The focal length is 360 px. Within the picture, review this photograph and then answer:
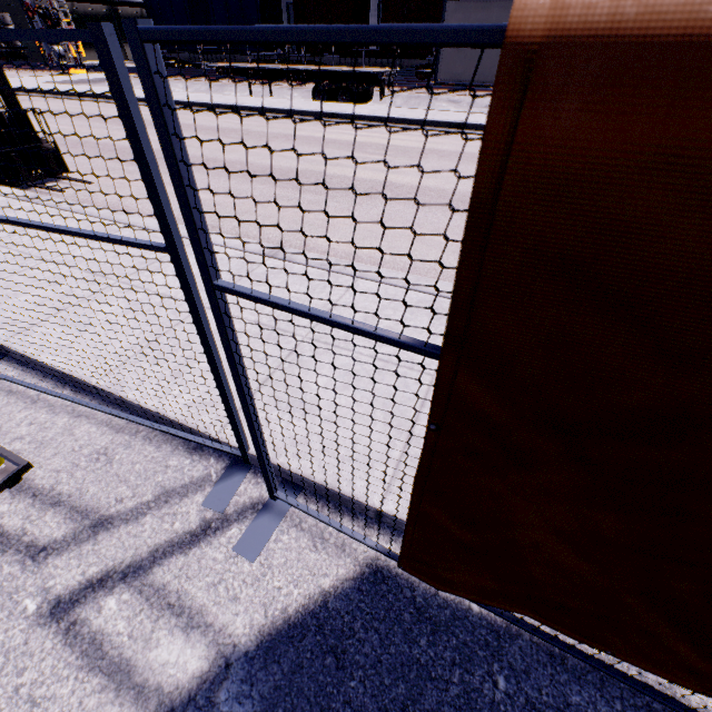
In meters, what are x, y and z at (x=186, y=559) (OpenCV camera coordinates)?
(-0.98, 1.17, 2.06)

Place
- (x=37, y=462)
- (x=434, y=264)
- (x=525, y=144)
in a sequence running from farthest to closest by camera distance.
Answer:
(x=434, y=264)
(x=37, y=462)
(x=525, y=144)

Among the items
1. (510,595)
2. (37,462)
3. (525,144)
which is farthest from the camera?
(37,462)

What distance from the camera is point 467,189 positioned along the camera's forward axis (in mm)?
7699

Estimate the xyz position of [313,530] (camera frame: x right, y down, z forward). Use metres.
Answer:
(-0.26, 1.07, 2.19)

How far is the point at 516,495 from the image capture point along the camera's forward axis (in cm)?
104

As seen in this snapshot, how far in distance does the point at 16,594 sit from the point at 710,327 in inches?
121

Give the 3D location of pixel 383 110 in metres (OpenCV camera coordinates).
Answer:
(1.13, -10.14, 14.71)

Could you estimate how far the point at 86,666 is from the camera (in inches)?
66.9

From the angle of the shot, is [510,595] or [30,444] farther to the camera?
[30,444]

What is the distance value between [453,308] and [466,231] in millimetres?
161

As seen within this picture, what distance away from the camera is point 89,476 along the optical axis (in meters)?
2.44

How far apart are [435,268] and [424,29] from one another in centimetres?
456

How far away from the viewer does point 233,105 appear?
15641 millimetres

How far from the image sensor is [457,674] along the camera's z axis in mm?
1689

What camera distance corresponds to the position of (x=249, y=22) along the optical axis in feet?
86.2

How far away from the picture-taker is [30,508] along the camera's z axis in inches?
89.4

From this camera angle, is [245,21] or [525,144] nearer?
[525,144]

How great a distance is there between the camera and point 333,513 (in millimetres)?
2264

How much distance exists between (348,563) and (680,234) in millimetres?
2114

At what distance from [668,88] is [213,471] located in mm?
2710

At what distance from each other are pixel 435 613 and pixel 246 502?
1.28 metres

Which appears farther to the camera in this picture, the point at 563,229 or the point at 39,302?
the point at 39,302
